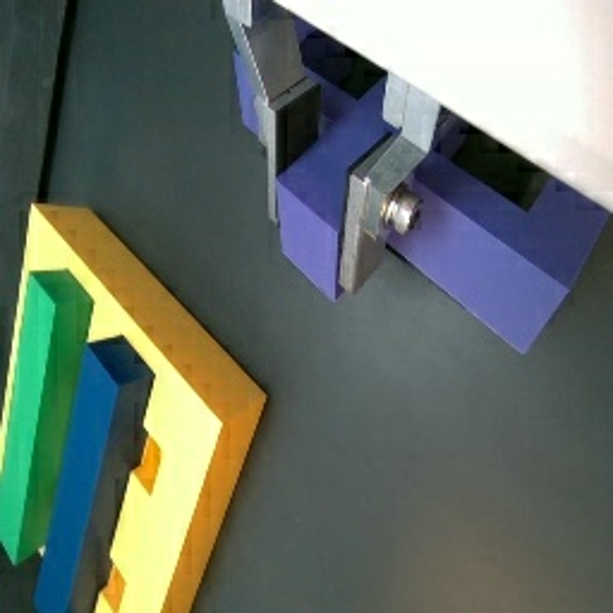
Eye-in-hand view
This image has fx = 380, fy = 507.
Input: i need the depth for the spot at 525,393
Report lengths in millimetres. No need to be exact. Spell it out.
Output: One hundred ninety-eight millimetres
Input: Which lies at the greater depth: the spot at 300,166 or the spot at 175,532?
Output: The spot at 175,532
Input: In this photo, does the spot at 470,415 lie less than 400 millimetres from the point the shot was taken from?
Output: Yes
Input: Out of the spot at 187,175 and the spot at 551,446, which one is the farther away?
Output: The spot at 187,175
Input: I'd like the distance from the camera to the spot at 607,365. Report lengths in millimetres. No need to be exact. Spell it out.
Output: One hundred eighty millimetres
